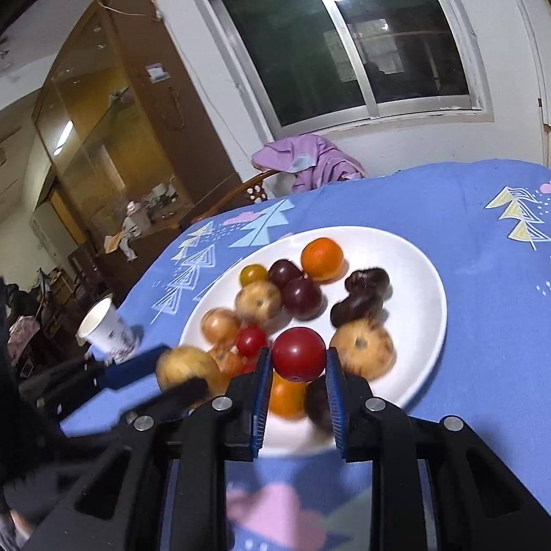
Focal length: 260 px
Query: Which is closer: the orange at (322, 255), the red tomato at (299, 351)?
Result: The red tomato
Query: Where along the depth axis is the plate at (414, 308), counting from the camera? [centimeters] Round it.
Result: 21 cm
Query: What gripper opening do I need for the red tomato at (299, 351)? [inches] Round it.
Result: 1 in
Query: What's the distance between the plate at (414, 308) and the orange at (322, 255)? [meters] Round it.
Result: 0.11 m
